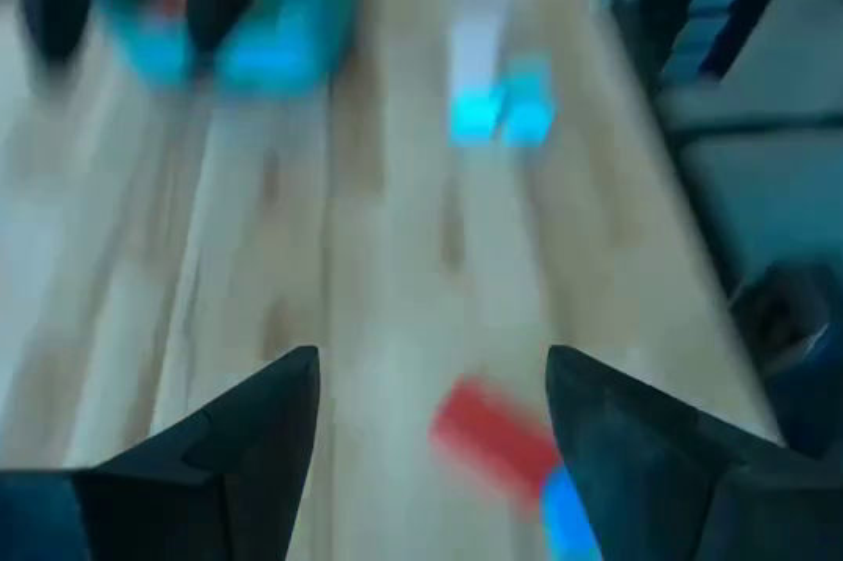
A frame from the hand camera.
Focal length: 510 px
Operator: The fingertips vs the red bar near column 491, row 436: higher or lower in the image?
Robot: In the image, the fingertips appear higher than the red bar near column 491, row 436.
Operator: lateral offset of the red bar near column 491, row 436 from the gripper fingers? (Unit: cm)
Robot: The lateral move that lines the hand up with the red bar near column 491, row 436 is 3.7 centimetres right.
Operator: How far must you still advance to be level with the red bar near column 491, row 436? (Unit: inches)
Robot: Along the gripper's pointing direction, the red bar near column 491, row 436 lies ahead of the fingertips by 4.1 inches.
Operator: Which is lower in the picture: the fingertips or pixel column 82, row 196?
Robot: In the picture, the fingertips appear lower than pixel column 82, row 196.
